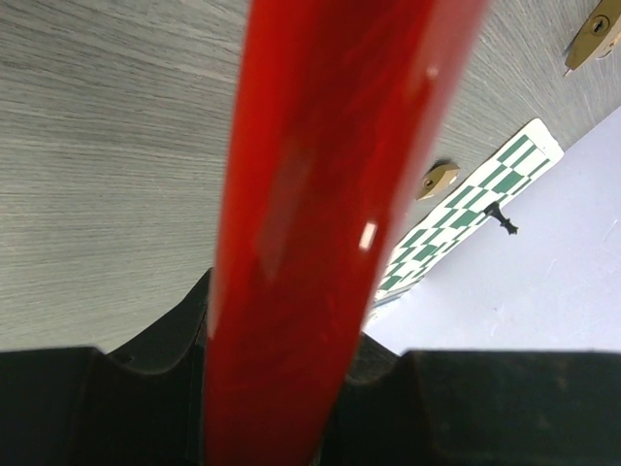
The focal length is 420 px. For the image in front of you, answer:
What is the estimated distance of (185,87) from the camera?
14.2cm

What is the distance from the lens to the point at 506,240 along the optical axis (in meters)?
0.79

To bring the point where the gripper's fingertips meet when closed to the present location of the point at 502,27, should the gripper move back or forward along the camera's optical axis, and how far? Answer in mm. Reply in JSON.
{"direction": "forward", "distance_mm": 97}

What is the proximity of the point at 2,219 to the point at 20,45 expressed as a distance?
0.07m

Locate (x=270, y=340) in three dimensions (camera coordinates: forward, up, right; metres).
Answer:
(0.067, -0.017, -0.007)

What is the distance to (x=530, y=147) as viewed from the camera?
51.5 centimetres

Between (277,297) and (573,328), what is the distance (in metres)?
0.83

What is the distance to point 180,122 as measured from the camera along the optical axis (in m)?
0.15

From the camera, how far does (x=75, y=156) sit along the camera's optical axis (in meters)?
0.14

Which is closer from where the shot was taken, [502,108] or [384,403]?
[384,403]

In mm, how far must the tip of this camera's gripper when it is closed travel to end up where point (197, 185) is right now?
68

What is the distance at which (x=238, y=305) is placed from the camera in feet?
0.22

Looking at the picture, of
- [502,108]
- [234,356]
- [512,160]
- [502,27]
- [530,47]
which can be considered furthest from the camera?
[512,160]

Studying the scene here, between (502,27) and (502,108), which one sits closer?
(502,27)

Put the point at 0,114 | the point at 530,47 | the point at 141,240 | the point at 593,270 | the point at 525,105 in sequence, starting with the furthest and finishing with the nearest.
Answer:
the point at 593,270 → the point at 525,105 → the point at 530,47 → the point at 141,240 → the point at 0,114

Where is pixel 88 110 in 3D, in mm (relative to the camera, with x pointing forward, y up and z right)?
(126, 38, -70)

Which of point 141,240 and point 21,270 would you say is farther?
point 141,240

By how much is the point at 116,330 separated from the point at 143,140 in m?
0.16

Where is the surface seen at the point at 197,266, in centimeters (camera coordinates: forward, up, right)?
(25.2, -2.1, -6.9)

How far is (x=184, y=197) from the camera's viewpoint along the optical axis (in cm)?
19.1

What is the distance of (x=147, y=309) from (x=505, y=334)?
0.73m

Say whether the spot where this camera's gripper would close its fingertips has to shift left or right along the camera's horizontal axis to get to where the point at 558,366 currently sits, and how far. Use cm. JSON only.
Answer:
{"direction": "right", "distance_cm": 3.6}

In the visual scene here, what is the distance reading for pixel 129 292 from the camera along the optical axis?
22.8 cm

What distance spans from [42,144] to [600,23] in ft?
1.18

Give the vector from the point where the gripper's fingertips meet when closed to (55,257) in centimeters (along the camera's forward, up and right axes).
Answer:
(2.0, 0.8, -9.3)

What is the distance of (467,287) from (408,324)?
0.15m

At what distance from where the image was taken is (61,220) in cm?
15.5
